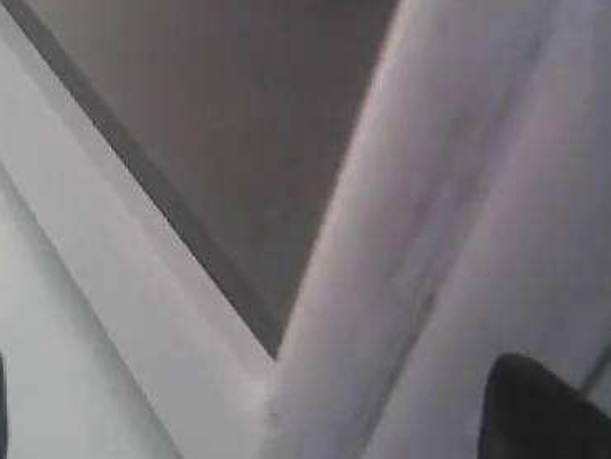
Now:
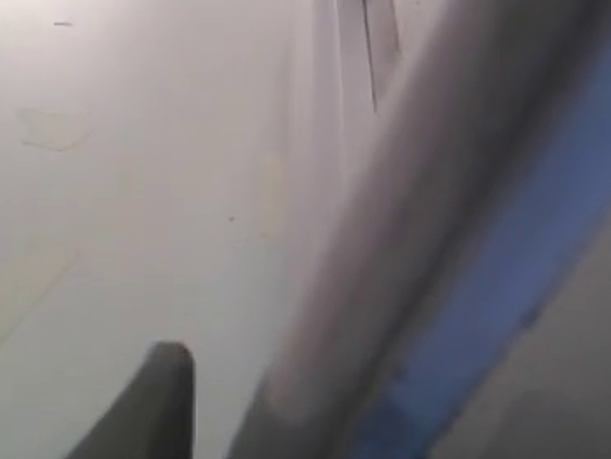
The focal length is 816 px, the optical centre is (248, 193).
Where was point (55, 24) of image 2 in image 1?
out of view
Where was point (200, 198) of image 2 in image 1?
out of view
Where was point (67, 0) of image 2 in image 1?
out of view
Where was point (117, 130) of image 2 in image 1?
out of view
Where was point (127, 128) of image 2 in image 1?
out of view
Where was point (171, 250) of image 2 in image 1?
out of view
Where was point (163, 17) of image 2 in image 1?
out of view
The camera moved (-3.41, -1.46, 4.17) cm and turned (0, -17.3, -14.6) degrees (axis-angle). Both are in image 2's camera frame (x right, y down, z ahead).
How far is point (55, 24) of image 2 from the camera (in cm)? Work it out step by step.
Same point in image 1: out of view, so can't triangulate
Depth by eye ≈ 38.9 cm
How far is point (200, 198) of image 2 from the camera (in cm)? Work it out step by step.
Same point in image 1: out of view, so can't triangulate
Depth by eye ≈ 32.5 cm
